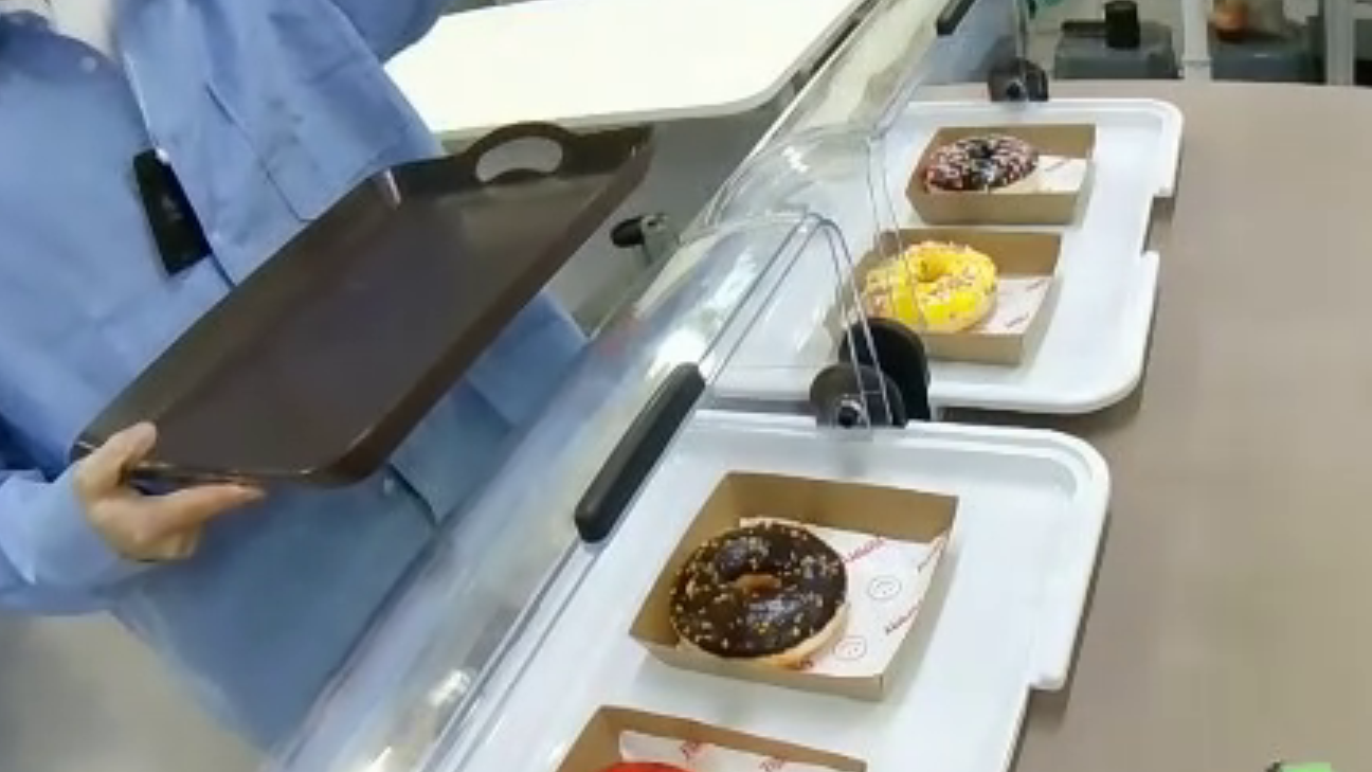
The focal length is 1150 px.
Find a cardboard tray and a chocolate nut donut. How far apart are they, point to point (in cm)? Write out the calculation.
Cardboard tray: pixel (894, 513), depth: about 63.3 cm
Chocolate nut donut: pixel (760, 592), depth: about 58.9 cm
Offset across the image: about 8.1 cm
Depth offset = 63.3 - 58.9 = 4.4 cm
Total distance = sqrt(offset across the image^2 + depth offset^2) = sqrt(8.1^2 + 4.4^2) = 9.2 cm
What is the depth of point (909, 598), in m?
0.60
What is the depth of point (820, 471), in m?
0.67
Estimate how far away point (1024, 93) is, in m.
1.01
